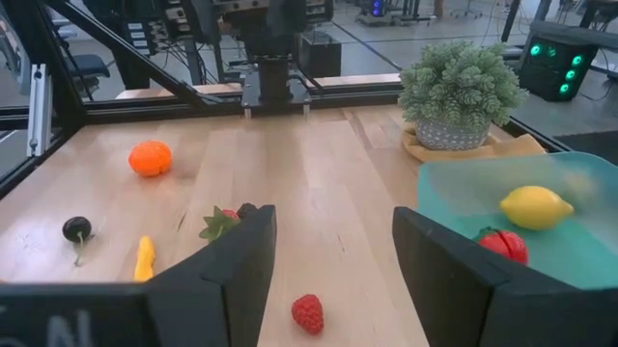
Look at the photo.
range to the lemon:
29.4 centimetres
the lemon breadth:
4.5 centimetres
